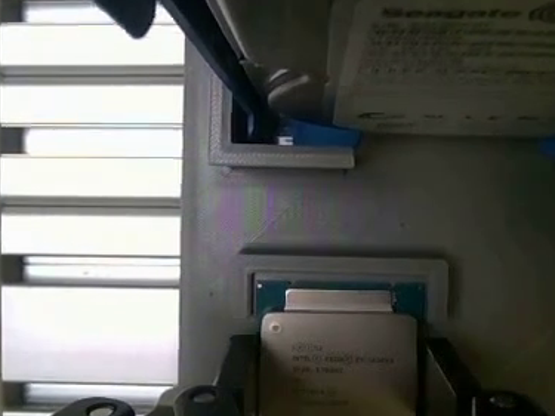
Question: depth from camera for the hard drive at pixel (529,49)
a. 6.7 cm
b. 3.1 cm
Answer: a.

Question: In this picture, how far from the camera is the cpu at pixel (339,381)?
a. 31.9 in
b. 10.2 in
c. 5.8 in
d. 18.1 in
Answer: c.

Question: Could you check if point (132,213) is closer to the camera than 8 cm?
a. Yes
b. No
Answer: b.

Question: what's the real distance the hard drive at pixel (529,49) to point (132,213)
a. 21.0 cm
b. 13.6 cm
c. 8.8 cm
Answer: b.

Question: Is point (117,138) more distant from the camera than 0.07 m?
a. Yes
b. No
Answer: a.

